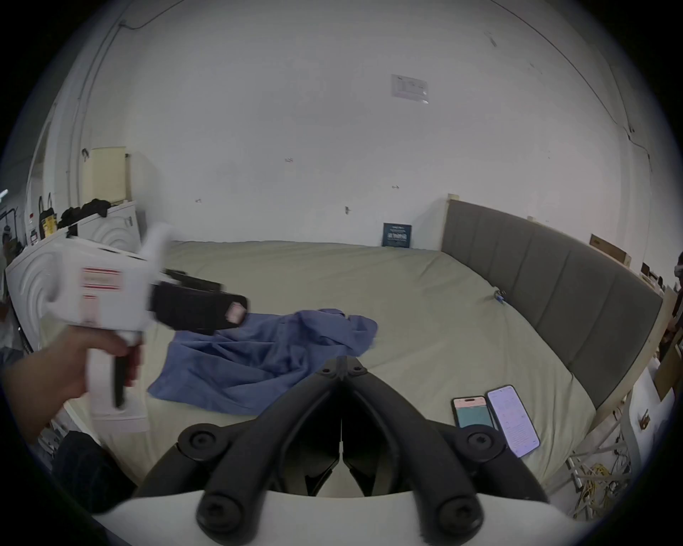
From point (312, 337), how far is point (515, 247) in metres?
0.690

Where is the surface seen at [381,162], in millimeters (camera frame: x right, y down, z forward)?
(222, -617, 1004)

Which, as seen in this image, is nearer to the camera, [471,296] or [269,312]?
[269,312]

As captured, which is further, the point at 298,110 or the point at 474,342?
the point at 298,110

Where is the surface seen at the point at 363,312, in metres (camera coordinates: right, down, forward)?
(0.059, 0.105, 0.528)

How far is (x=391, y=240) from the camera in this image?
3.896 ft

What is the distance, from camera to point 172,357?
31.1cm

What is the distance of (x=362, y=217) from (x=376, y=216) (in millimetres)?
82

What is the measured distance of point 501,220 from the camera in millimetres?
586

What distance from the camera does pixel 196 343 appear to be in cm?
35.5

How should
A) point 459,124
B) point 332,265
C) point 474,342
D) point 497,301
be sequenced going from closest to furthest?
point 474,342 < point 497,301 < point 332,265 < point 459,124

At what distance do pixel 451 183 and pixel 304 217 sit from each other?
919 mm

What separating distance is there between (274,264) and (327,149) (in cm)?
69.7

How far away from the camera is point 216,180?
100.9 cm

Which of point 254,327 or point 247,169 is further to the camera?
point 247,169

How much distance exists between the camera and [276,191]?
1.061m

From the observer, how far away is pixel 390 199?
3.585 ft

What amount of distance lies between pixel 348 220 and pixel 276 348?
36.30 inches

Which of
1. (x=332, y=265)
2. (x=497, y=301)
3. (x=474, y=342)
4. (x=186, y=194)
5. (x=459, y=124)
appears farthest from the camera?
(x=186, y=194)

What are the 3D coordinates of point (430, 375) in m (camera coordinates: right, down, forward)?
(0.177, 0.205, 0.344)

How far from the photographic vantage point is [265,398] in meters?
0.281

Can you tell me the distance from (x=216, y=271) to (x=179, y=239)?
2.809ft

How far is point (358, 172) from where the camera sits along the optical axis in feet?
3.372
